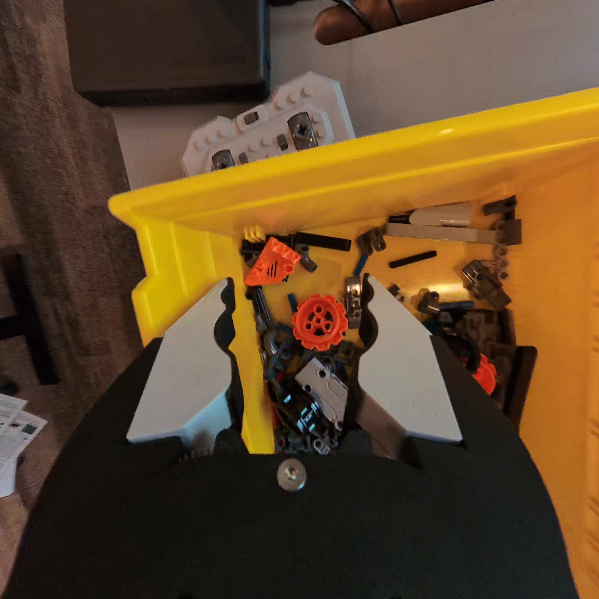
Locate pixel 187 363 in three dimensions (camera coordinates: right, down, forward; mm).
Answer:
(-35, 20, 79)

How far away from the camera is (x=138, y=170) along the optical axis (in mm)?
191

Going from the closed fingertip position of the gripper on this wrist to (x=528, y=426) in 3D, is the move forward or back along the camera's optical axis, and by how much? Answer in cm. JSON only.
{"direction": "forward", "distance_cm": 2.3}

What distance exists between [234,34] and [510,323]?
0.25 m

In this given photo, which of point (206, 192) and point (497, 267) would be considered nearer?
point (206, 192)

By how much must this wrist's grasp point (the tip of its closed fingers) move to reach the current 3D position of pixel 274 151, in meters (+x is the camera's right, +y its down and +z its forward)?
(-0.014, -0.071, -0.009)

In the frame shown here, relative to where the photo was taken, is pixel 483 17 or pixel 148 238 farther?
pixel 483 17

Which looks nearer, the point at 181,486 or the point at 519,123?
the point at 181,486

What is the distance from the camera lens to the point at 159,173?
0.621 feet

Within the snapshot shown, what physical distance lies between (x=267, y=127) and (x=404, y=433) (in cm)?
16.0

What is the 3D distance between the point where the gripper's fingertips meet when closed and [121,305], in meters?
1.12

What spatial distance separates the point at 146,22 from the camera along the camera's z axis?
6.03 inches

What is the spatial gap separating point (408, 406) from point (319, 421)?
4.93 inches

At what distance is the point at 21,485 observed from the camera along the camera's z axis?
48.94 inches

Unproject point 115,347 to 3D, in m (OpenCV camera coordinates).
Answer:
(-0.765, 0.199, 1.046)

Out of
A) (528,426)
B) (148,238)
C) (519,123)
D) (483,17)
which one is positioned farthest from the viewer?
(528,426)

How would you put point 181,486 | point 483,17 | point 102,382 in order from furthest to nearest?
point 102,382, point 483,17, point 181,486

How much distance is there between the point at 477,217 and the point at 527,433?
156 mm

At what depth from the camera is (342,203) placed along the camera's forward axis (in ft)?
0.43

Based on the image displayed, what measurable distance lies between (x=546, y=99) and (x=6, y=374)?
1780 mm

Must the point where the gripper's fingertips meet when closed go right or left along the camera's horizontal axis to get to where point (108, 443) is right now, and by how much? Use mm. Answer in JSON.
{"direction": "left", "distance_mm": 45}

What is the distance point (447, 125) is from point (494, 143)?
0.080 ft

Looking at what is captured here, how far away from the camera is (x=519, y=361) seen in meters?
0.17

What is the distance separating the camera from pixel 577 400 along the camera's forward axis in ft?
0.46

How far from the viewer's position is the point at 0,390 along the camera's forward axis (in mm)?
1082

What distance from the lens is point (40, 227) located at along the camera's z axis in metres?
0.98

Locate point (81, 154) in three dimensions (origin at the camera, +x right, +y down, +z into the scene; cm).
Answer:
(-79.3, -52.7, 91.6)
